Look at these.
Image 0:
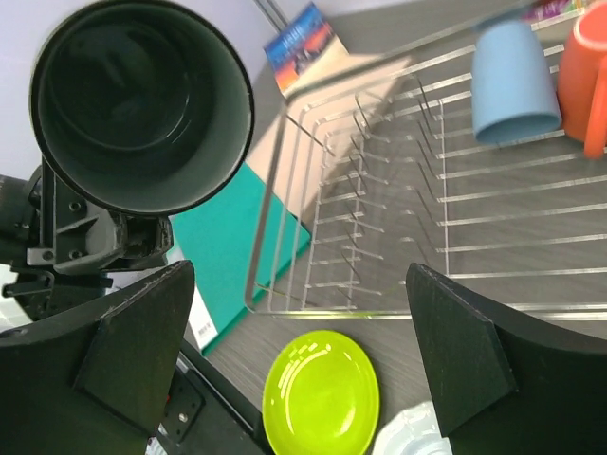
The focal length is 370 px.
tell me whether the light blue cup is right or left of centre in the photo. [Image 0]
right
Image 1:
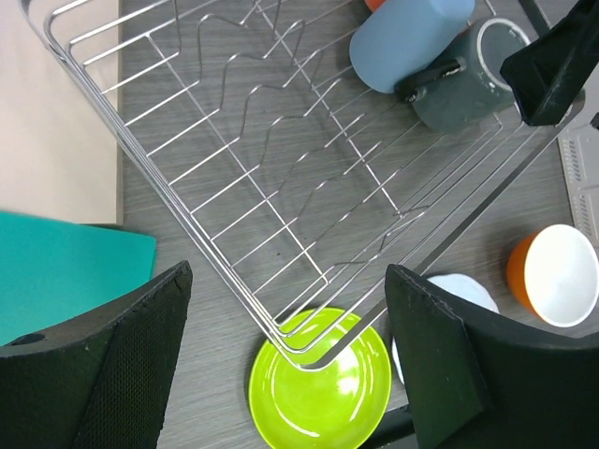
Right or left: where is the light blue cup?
right
